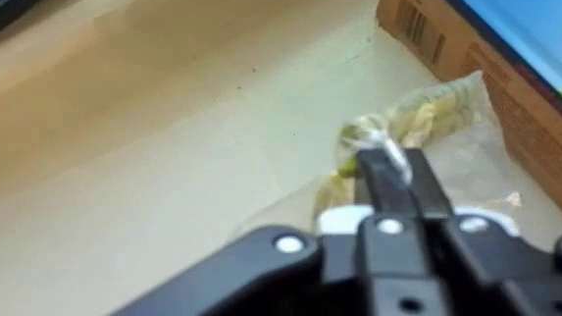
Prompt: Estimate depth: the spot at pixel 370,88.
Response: 375 mm

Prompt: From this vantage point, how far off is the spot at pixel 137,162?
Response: 355 mm

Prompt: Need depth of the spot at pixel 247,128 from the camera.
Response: 364 mm

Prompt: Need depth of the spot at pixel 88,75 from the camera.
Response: 376 mm

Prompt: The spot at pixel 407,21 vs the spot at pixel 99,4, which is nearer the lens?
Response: The spot at pixel 99,4

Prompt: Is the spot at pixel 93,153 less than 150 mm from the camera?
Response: No

